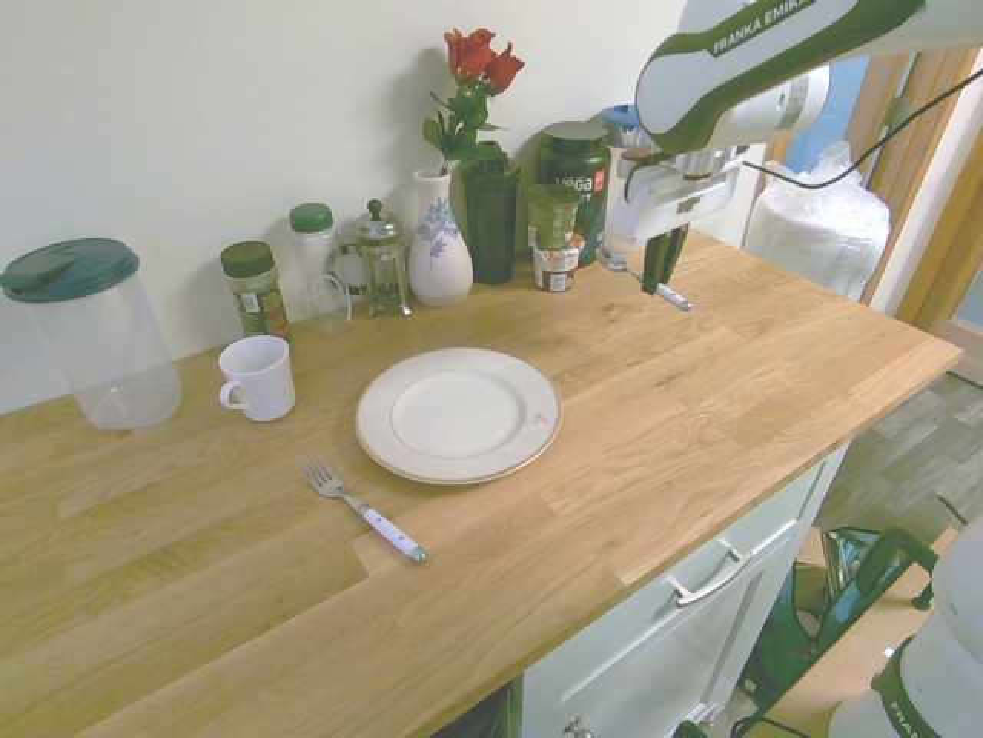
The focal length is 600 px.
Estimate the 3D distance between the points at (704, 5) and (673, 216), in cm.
21.9
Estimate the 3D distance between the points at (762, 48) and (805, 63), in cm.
3.7
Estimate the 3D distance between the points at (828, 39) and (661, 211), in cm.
29.8
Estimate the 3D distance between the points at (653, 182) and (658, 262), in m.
0.14
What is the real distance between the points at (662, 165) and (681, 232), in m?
0.12
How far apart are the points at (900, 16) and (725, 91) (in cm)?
12.6
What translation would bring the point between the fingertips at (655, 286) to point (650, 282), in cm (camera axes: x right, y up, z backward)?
-1.0, 0.4, 1.3
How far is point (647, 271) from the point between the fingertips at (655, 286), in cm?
3.0
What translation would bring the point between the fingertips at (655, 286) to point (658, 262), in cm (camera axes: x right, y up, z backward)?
-0.8, 2.6, 4.4
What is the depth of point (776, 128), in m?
0.56
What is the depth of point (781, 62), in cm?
44.2
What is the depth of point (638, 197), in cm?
67.0
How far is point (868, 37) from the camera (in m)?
0.40
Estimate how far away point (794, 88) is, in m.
0.54
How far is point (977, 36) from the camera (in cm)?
38.2
